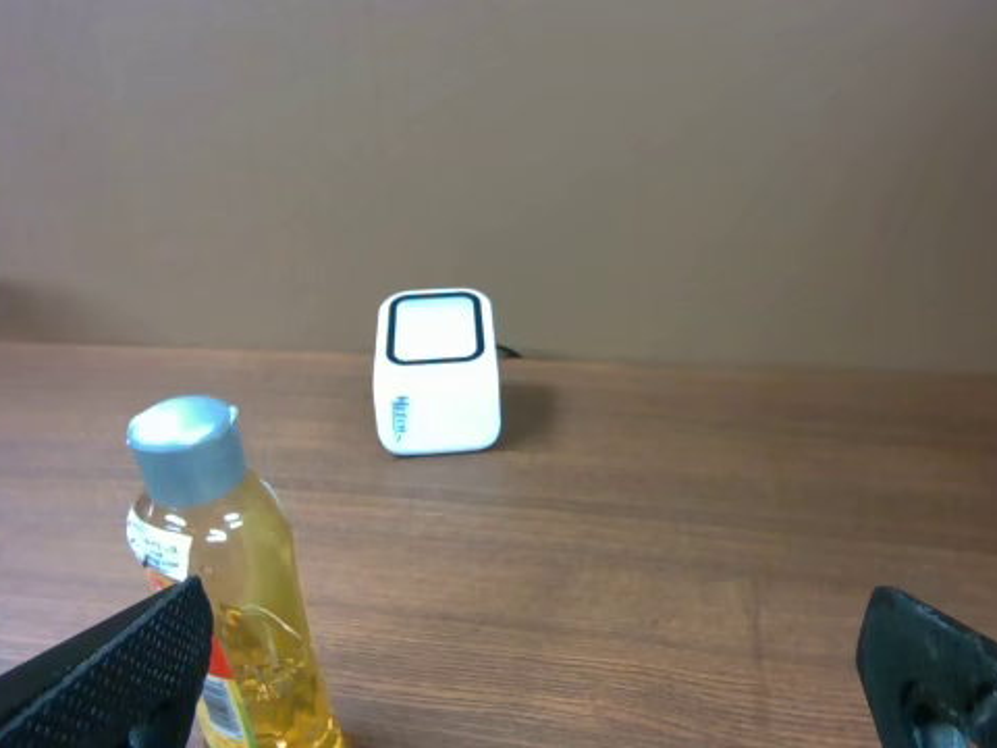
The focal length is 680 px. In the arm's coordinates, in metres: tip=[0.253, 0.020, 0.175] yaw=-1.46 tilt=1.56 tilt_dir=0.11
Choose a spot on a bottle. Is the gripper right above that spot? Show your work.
Bottle: pixel (206, 520)
Spot straight below the gripper: below the image
Error right in the image: about -0.103 m
Error up in the image: about 0.096 m
Image right, in the arm's axes = (cos(yaw), sin(yaw)) = (cos(-1.46), sin(-1.46)) = (0.111, -0.994)
Image up, in the arm's axes = (-sin(yaw), cos(yaw)) = (0.994, 0.111)
Move = error right * image right + error up * image up = -0.103 * (0.111, -0.994) + 0.096 * (0.994, 0.111) = (0.084, 0.113) m
Goal = tip + move = (0.253, 0.020) + (0.084, 0.113) = (0.337, 0.133) m
Length of the move = sqrt(0.084^2 + 0.113^2) = 0.141 m
Lined up (within 0.02 m)? 0.141 >= 0.02, so no
